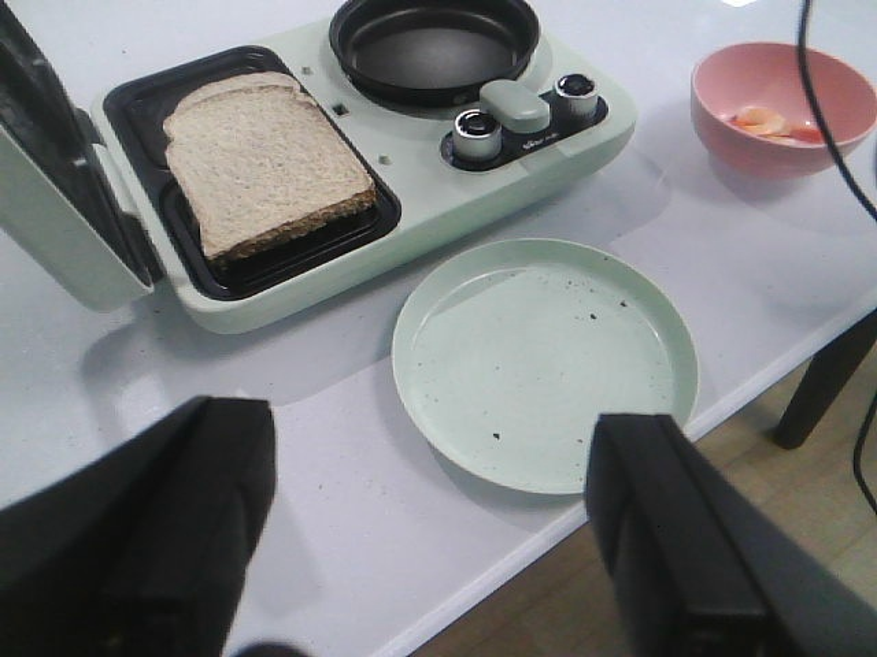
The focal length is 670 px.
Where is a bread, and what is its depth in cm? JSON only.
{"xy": [263, 167], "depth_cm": 42.3}
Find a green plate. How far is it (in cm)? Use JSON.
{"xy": [528, 338], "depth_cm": 43.9}
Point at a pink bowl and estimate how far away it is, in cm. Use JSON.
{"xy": [742, 75], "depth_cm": 56.0}
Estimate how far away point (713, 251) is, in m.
0.490
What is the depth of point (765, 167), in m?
0.498
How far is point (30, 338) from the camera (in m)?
0.450
